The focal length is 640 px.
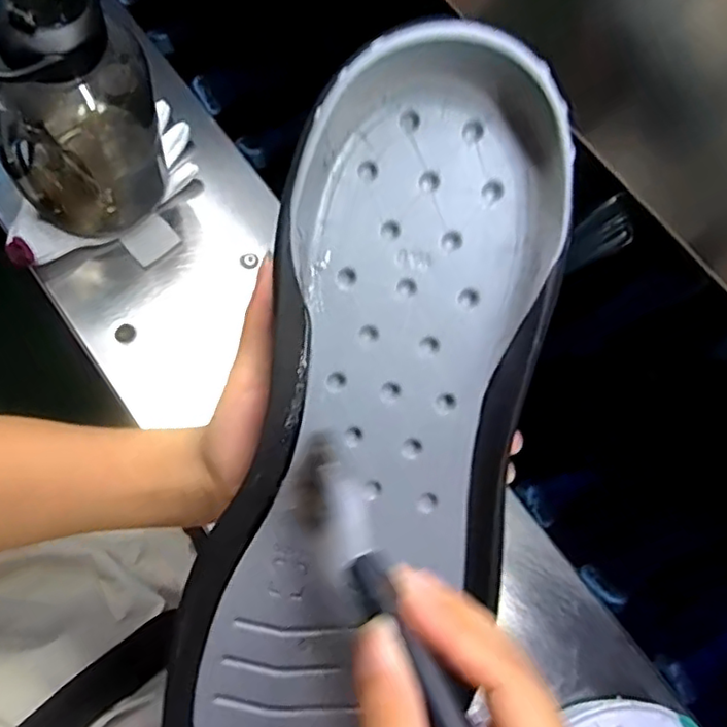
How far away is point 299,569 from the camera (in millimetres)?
273

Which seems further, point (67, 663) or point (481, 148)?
point (67, 663)

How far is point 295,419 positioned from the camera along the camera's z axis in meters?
0.264

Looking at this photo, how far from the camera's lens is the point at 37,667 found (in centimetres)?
35.4

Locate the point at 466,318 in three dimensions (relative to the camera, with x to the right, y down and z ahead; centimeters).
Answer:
(4.0, -1.7, 26.5)

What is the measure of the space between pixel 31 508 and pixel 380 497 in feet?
0.560

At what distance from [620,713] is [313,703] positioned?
326mm

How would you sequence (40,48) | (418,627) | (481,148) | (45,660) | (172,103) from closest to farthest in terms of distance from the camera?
(418,627) → (481,148) → (45,660) → (40,48) → (172,103)

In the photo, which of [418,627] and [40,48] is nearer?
[418,627]

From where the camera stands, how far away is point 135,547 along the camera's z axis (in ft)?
1.689

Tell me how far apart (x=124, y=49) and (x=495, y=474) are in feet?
1.371

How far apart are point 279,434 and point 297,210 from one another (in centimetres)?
8.9

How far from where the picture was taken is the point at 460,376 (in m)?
0.266

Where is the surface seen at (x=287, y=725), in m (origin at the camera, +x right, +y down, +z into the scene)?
(-0.033, 0.159, 0.268)

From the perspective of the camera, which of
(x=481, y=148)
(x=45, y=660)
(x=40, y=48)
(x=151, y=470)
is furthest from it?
(x=40, y=48)

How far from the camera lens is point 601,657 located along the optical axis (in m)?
0.530

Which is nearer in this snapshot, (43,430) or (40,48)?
(43,430)

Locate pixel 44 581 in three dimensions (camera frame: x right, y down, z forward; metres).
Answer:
(-0.238, 0.163, 0.443)

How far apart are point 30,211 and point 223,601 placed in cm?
45.3

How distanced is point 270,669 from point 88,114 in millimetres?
494

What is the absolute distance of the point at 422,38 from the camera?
23.8cm

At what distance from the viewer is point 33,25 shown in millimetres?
422

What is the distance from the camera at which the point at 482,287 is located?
264mm
